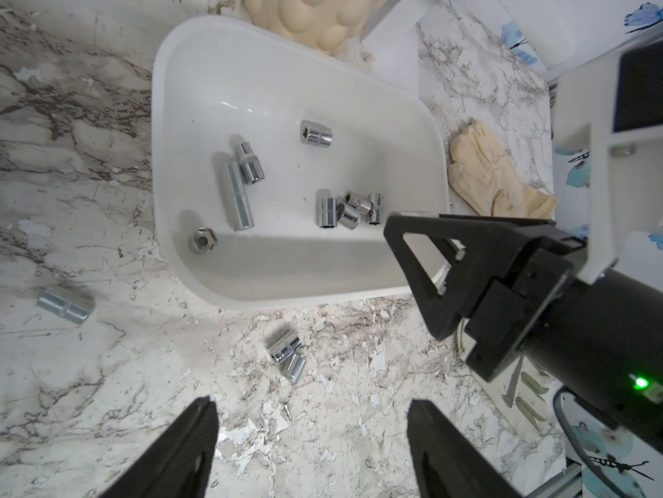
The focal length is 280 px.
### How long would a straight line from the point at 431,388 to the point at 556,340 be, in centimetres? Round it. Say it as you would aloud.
Twenty-five centimetres

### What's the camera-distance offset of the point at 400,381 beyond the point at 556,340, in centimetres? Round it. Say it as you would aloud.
Nineteen centimetres

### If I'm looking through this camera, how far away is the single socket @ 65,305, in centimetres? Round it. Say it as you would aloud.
Fifteen centimetres

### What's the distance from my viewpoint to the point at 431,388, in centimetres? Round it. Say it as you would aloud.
Thirty-four centimetres

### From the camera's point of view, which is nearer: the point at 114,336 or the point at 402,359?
The point at 114,336

